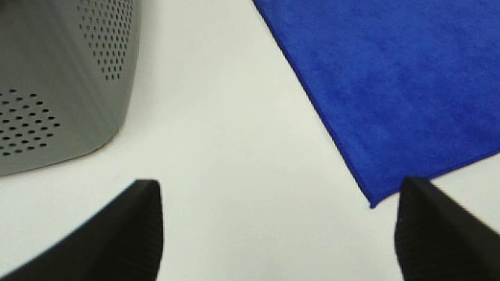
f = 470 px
sideways move to the towel located at 425,23 (millimetres; count right as positive):
166
